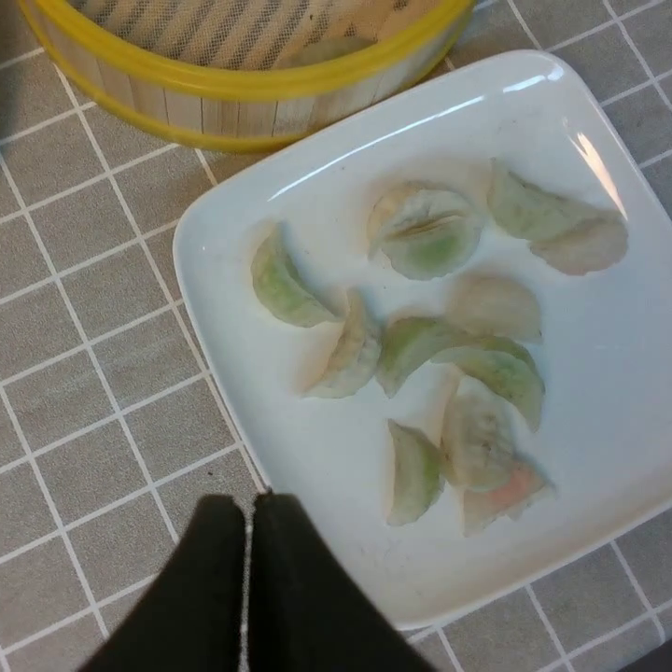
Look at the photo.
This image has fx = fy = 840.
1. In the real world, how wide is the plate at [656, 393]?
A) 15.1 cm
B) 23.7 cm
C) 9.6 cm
B
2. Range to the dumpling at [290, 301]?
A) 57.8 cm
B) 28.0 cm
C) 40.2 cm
C
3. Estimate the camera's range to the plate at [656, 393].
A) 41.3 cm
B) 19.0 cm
A
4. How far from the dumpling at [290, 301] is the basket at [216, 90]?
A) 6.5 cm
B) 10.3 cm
B
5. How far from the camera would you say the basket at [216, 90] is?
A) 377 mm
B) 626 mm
A
